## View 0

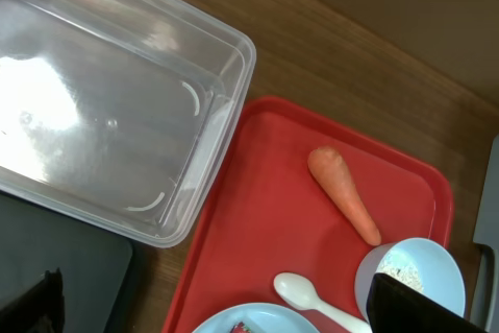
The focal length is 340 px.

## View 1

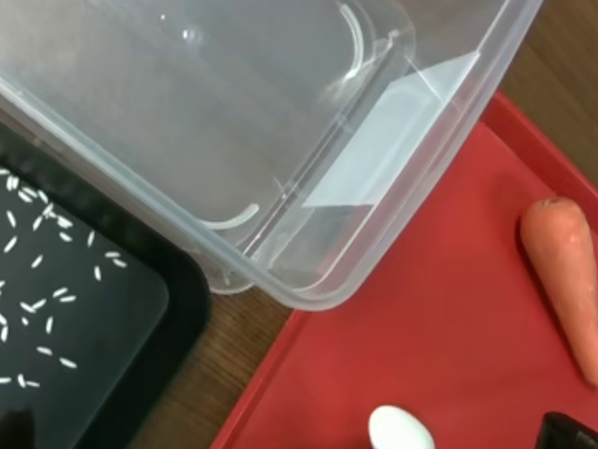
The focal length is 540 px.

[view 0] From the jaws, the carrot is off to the right as seen in the photo.
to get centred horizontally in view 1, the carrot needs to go left.
